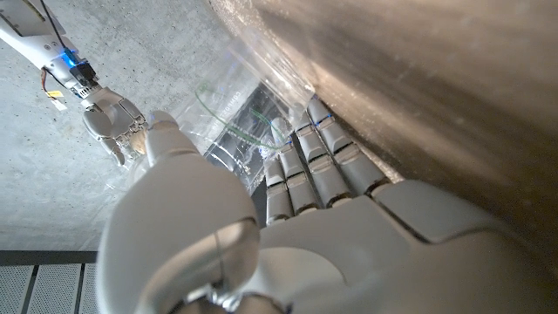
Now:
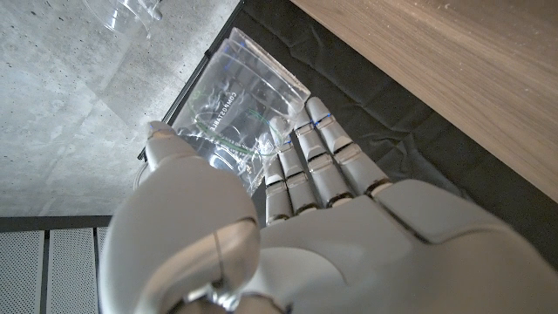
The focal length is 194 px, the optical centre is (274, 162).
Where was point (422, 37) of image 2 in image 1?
hidden
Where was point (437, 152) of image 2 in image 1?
hidden
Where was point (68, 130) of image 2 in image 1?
[116, 184]
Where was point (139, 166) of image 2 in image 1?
hidden
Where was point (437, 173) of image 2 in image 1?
hidden
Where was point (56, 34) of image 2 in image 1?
hidden
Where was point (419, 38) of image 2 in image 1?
hidden
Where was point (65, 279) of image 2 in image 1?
out of view
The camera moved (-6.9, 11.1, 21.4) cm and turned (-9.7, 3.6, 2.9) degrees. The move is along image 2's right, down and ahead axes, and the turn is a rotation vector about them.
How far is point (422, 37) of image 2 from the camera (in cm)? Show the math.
Same point in image 1: hidden, so can't triangulate
Depth by eye: about 27.3 cm
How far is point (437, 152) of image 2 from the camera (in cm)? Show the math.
Same point in image 1: hidden, so can't triangulate
Depth by eye: about 35.6 cm
